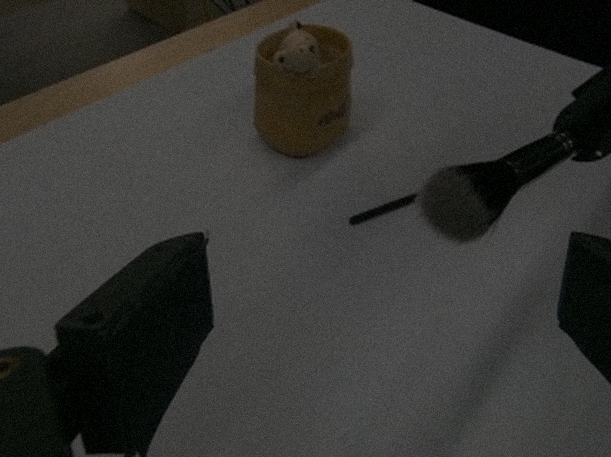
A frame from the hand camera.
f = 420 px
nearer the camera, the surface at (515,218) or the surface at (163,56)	the surface at (515,218)
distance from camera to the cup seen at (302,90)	30.4 cm
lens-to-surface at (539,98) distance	40.1 cm
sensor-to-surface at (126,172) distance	34.8 cm
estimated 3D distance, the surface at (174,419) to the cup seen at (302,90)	22.8 cm
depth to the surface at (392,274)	27.5 cm
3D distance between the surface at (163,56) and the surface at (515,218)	42.8 cm
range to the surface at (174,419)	22.3 cm
